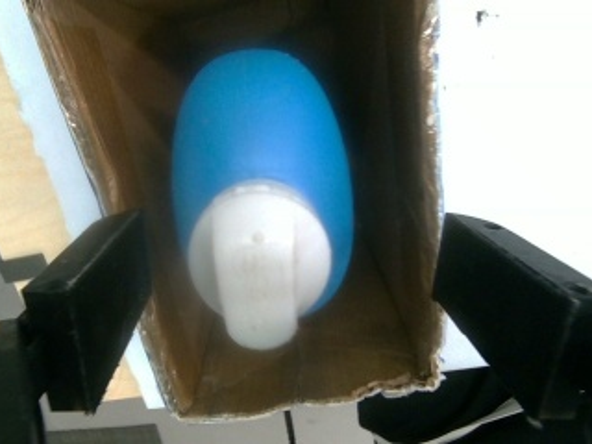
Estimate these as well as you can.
The white cap less wide than 1.8 cm? Answer yes or no.
No.
